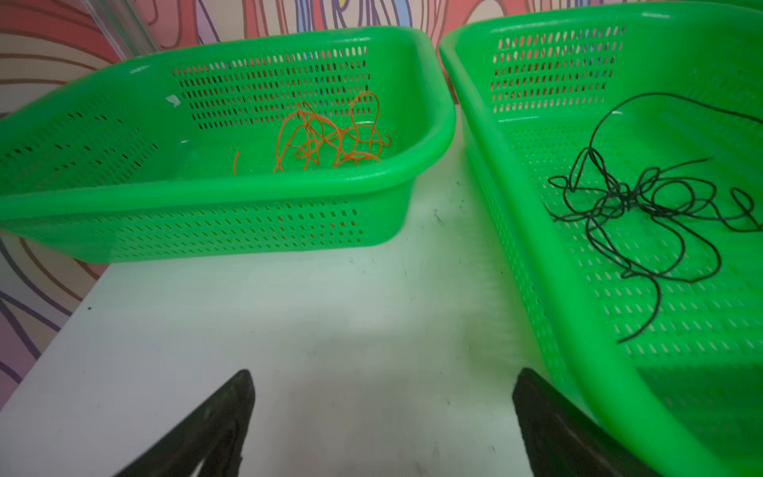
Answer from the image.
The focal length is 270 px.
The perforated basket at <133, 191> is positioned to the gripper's left.
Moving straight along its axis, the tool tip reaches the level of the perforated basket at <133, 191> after 8 cm.
